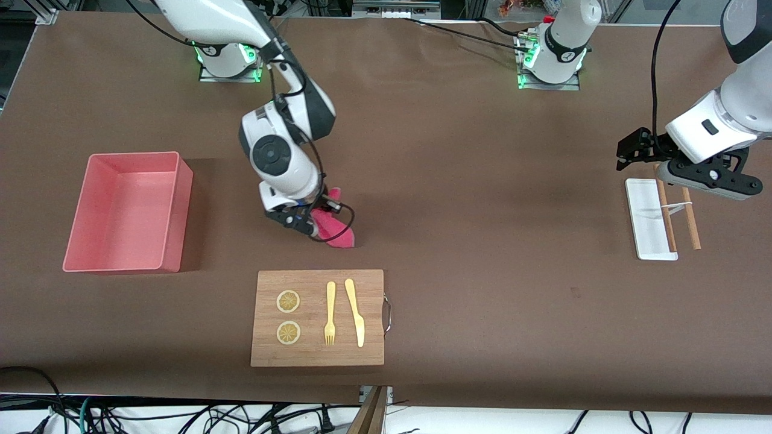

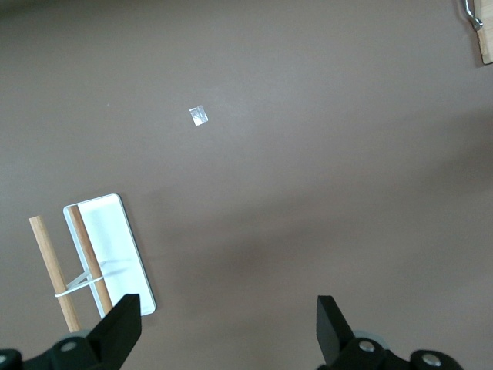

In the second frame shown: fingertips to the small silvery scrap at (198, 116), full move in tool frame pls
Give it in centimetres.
Left: 8.0 cm; up: 15.7 cm; forward: 37.8 cm
